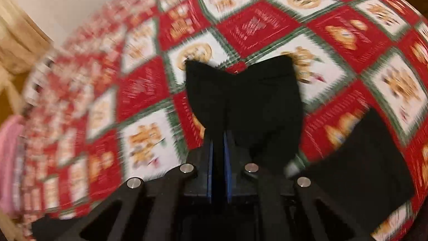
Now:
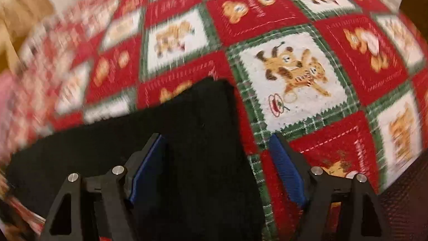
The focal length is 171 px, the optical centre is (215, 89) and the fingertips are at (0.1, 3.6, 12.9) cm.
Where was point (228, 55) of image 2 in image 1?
[366, 83]
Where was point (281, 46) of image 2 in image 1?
[393, 70]
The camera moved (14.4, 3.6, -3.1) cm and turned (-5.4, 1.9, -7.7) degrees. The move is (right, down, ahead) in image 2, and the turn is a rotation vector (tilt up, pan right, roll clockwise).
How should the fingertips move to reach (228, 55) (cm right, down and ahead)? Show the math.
Match in image 1: (366, 83)
Lens distortion: too large to triangulate
Depth by eye: about 16.5 cm
Right of the camera = (x - centre x) * depth / focal length = (228 - 215) * 16.5 / 171 = 1.3 cm
Down from the camera = (y - centre y) * depth / focal length = (55 - 89) * 16.5 / 171 = -3.3 cm
From the fingertips = (right, down, depth) - fingertips = (1.3, -3.3, 16.5) - (0.1, 3.6, 12.9) = (1.2, -6.9, 3.6) cm
If I closed now, would that point be between the fingertips? no
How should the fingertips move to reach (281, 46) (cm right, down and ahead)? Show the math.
Match in image 1: (393, 70)
Lens distortion: too large to triangulate
Depth by eye: about 15.4 cm
Right of the camera: about 6.4 cm
Down from the camera: about -4.2 cm
From the fingertips = (right, down, depth) - fingertips = (6.4, -4.2, 15.4) - (0.1, 3.6, 12.9) = (6.3, -7.8, 2.5) cm
If I closed now, would that point be between the fingertips? no
